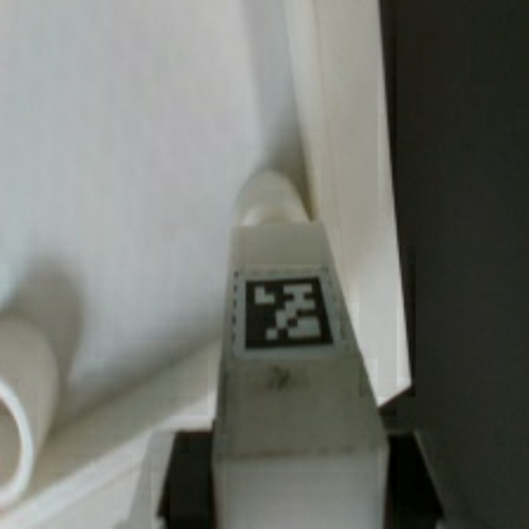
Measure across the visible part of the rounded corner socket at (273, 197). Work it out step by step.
True size ~ 2.4 cm
Opposite edges: (238, 200), (299, 195)
Size in the image = sqrt((299 - 238)**2 + (200 - 195)**2) = 61 px
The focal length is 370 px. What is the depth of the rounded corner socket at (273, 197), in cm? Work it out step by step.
Distance = focal length * true size / size in the image = 370 * 2.4 / 61 = 14.6 cm
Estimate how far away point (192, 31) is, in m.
0.14
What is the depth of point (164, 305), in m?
0.16
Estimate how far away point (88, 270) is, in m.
0.16
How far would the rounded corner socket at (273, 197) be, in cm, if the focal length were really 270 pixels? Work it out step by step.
Distance = focal length * true size / size in the image = 270 * 2.4 / 61 = 10.6 cm
